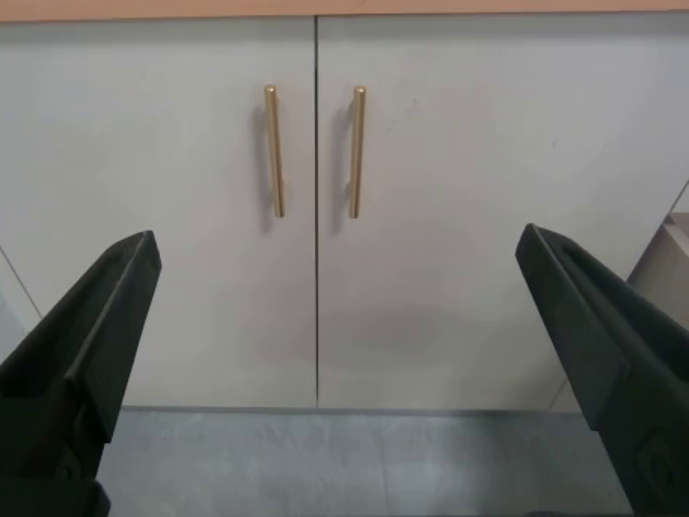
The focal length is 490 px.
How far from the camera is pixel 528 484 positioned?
83.0 centimetres

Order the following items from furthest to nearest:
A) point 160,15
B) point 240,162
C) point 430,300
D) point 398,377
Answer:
1. point 398,377
2. point 430,300
3. point 240,162
4. point 160,15

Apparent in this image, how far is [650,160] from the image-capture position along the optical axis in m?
0.49

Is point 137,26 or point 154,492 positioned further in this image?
point 154,492

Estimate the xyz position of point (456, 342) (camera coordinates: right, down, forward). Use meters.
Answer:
(0.151, 0.115, 0.685)

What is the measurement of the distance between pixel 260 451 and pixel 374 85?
652 mm

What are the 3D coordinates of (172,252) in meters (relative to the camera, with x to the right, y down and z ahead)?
(-0.193, -0.007, 0.539)

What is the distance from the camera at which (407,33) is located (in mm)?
388

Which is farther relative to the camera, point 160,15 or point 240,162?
point 240,162

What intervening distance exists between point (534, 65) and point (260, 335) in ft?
1.43

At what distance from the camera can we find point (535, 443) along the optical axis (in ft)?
2.88

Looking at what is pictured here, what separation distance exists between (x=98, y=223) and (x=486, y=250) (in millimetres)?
425

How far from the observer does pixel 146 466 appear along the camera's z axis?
31.41 inches

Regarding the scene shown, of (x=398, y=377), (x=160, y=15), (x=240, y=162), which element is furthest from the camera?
(x=398, y=377)

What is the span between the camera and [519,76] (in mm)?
422

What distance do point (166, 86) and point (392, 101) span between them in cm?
19.3

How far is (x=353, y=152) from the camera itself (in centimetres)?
45.5

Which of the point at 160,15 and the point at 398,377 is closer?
the point at 160,15

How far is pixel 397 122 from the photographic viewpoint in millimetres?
443

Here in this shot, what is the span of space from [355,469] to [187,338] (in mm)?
382

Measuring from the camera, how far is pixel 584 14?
39.0cm

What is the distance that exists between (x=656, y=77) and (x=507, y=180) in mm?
142

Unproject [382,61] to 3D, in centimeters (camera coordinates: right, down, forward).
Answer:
(3.0, -16.0, 40.2)
